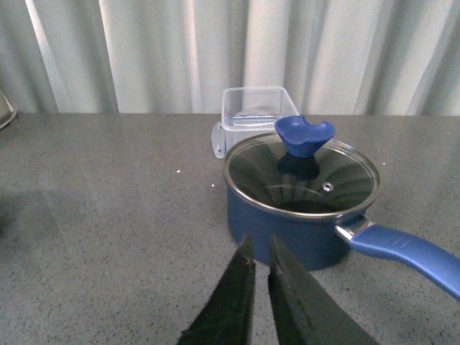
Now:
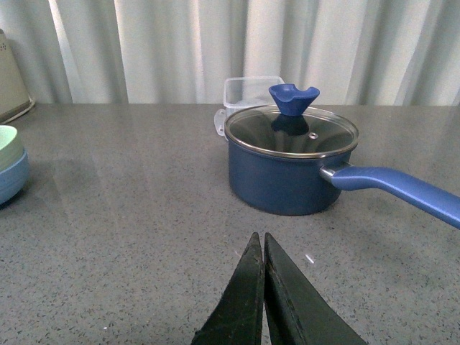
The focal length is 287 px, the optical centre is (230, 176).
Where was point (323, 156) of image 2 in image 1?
[339, 216]
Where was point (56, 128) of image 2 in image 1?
[38, 146]
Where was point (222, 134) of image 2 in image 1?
[220, 156]
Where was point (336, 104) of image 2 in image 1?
[344, 114]
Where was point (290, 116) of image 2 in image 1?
[299, 157]
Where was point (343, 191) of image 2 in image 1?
hidden
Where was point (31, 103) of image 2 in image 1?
[13, 113]
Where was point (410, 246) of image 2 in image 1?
[440, 318]
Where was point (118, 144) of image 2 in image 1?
[105, 168]
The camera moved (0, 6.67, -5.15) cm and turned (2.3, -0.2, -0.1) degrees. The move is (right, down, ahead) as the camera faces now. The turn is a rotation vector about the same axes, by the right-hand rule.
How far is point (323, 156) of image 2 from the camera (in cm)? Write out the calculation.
Same point in image 1: (339, 216)
Lens distortion: small
With the camera's turn undone = (339, 216) rotated by (-2.3, 0.2, 0.1) degrees = (341, 228)
Parallax in y = 228 - 156 = 72 px
Pixels from centre = 228 - 176 = 52 px
Depth = (focal length × move down - pixels from centre × move ahead) / parallax = (287 × 6.67 - 52 × (-5.15)) / 72 = (1914.29 - (-267.8)) / 72 = 2182.09 / 72 = 30.3 cm
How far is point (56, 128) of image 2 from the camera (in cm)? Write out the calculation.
Same point in image 1: (38, 146)
Lens distortion: small
With the camera's turn undone = (38, 146) rotated by (-2.3, 0.2, 0.1) degrees = (40, 157)
Parallax in y = 157 - 128 = 29 px
Pixels from centre = 157 - 176 = -19 px
Depth = (focal length × move down - pixels from centre × move ahead) / parallax = (287 × 6.67 - (-19) × (-5.15)) / 29 = (1914.29 - 97.85) / 29 = 1816.44 / 29 = 62.6 cm
